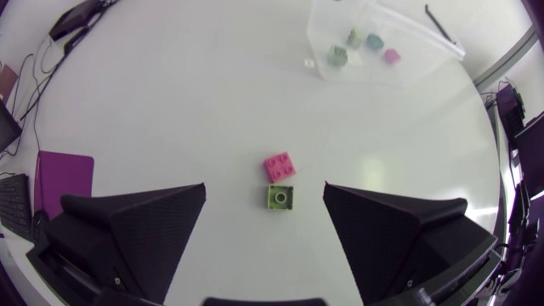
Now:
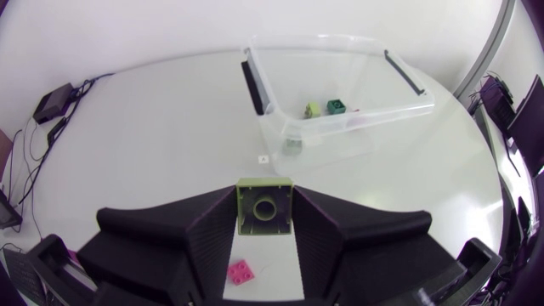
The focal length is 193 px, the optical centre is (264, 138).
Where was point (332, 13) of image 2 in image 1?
out of view
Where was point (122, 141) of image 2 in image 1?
[157, 36]
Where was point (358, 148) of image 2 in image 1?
[391, 80]
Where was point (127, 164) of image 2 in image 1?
[159, 55]
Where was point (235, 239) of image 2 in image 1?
[276, 130]
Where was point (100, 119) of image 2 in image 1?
[131, 21]
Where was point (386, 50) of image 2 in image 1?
[425, 5]
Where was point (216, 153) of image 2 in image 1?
[262, 50]
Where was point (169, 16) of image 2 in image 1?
out of view
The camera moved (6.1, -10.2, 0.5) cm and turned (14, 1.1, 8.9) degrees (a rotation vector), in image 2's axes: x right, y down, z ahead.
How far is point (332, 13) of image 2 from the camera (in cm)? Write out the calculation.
Same point in image 1: out of view, so can't triangulate
Depth by eye: about 47.4 cm
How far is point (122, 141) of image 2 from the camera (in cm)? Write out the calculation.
Same point in image 1: (157, 36)
Lens distortion: too large to triangulate
Depth by eye: about 34.9 cm
